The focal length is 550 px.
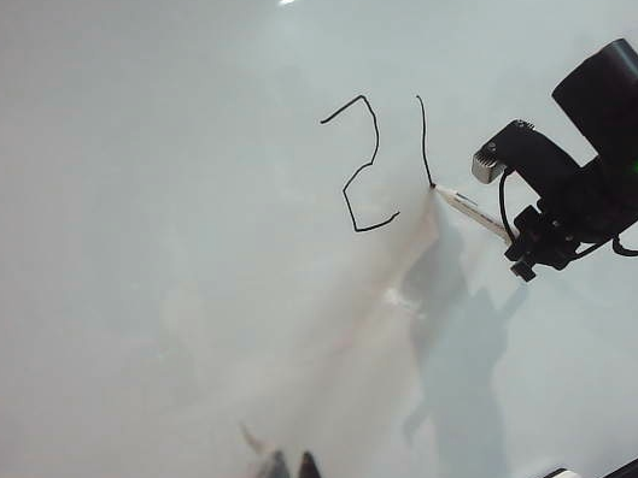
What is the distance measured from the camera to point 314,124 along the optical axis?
0.558 meters

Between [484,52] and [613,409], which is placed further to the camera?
[613,409]

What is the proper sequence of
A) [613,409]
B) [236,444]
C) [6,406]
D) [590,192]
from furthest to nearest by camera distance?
[613,409]
[236,444]
[6,406]
[590,192]

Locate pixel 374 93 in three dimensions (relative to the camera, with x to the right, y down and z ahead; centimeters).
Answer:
(5.8, -15.2, 57.3)

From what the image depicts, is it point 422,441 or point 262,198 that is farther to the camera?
point 422,441

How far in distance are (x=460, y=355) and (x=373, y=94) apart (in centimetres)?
31.6

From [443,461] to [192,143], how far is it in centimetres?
46.1

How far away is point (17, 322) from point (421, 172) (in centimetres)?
41.9

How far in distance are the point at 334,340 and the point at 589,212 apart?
28.6 centimetres

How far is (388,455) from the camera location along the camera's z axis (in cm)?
62.2

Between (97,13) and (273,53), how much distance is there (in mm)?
157

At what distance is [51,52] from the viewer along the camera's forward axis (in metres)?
0.488

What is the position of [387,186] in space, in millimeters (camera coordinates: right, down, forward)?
(74, -57, 588)

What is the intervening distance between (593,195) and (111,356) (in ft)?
1.467

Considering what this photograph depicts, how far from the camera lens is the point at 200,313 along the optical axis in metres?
0.544

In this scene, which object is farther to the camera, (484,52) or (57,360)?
(484,52)

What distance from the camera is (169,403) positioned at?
54.5 centimetres

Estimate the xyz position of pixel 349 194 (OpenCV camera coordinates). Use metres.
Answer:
(0.032, -0.047, 0.576)

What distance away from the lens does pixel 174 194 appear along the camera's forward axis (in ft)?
1.729

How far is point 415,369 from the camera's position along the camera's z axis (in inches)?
24.45

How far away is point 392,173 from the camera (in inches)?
23.15

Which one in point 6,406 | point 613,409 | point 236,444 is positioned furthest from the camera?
point 613,409

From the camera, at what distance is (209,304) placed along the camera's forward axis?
54.6 cm
